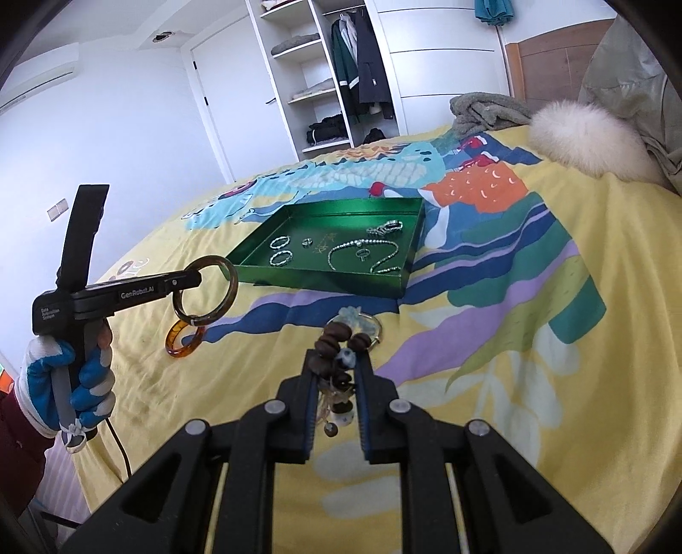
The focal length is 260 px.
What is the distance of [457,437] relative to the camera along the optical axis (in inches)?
2.47

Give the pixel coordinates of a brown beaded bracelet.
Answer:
(335, 337)

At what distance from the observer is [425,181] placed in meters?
0.53

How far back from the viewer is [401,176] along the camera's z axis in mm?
597

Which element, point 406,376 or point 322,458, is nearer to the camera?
point 322,458

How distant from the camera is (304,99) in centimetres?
145.7

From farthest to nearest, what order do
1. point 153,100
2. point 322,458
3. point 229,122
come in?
point 229,122 → point 153,100 → point 322,458

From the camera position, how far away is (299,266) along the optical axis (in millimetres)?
399

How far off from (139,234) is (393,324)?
215.8 centimetres

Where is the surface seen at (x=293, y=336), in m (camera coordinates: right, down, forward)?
(-0.050, 0.057, 0.294)

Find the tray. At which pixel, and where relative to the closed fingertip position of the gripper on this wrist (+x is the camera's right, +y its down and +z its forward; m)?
[324, 288], offset (-0.018, -0.035, 0.210)

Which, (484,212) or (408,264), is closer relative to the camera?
(408,264)

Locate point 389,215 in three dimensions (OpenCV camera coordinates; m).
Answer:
(0.094, -0.129, 0.457)

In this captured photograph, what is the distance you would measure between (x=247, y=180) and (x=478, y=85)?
1431 millimetres

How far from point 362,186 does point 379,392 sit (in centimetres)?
56.8

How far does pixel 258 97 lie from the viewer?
6.014 ft

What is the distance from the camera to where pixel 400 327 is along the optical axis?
26.5 centimetres

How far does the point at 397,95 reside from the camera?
1201 millimetres

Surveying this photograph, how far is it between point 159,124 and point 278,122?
1.13 meters
